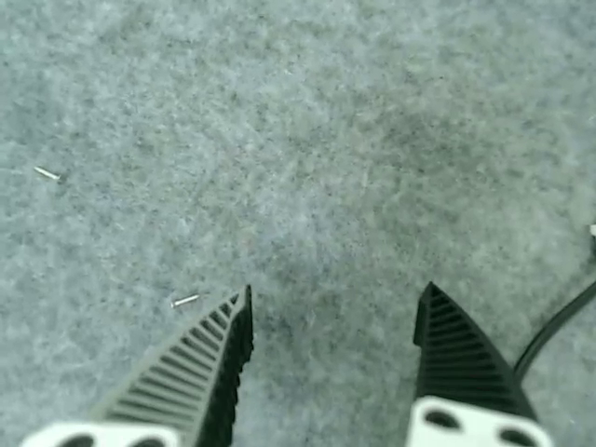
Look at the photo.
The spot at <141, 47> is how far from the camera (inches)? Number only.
5.0
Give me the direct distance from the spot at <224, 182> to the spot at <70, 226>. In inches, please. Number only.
1.8
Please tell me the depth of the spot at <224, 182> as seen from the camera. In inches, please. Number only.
5.0
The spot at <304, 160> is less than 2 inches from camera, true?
Nope
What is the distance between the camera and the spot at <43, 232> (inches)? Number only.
4.7
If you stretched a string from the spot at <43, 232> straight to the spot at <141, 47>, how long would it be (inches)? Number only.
2.4
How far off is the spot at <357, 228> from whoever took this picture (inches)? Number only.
5.3
